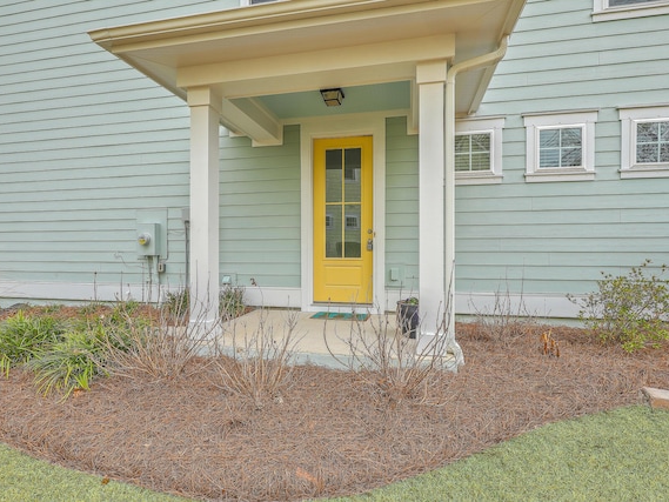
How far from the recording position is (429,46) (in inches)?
110

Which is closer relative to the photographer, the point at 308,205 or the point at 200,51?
the point at 200,51

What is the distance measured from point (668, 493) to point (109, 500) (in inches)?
98.0

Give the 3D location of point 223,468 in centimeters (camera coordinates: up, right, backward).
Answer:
(-105, -53, -181)

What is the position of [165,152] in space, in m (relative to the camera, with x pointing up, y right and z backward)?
(1.41, -2.42, -5.37)

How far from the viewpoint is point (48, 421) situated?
2237 mm

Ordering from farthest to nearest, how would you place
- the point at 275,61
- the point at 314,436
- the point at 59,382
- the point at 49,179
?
the point at 49,179
the point at 275,61
the point at 59,382
the point at 314,436

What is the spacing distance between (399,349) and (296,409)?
73 centimetres

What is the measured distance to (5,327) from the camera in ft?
10.8

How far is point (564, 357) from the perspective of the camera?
3.05m

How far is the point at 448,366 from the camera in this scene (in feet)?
9.06

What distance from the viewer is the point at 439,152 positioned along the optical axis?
283 cm

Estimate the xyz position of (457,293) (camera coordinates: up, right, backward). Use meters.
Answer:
(-0.50, 1.46, -4.44)

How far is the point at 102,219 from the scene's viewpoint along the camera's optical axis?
5635 mm

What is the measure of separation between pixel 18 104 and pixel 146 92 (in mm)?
2275

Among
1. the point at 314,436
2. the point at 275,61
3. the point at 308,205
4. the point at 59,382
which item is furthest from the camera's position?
the point at 308,205

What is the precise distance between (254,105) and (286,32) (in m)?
1.48

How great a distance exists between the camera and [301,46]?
2969 mm

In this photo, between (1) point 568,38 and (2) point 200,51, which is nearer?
(2) point 200,51

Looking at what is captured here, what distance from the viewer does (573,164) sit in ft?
13.5

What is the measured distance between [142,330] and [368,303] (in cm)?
253

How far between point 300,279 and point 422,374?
2692mm

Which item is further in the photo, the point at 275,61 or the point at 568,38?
the point at 568,38
